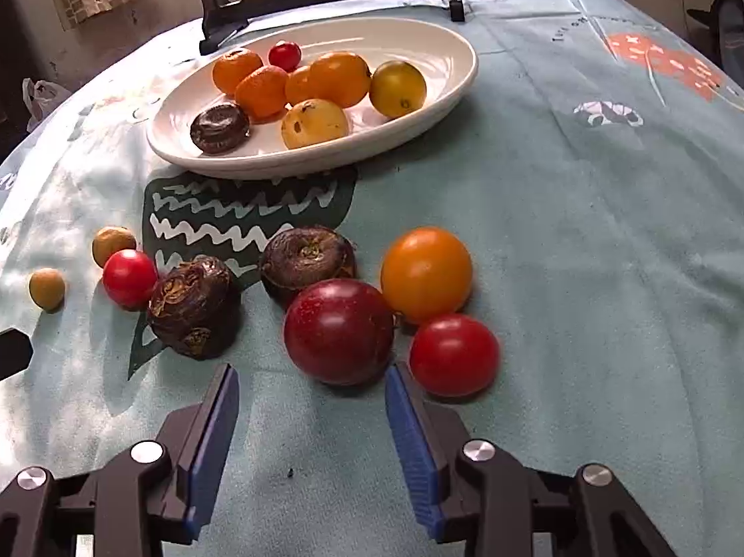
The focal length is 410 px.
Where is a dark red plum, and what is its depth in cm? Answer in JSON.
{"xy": [339, 331], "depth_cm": 13.1}
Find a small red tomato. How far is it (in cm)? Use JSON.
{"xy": [454, 354], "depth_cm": 12.5}
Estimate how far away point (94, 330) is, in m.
0.201
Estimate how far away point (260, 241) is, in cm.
21.9
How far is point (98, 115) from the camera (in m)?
0.429
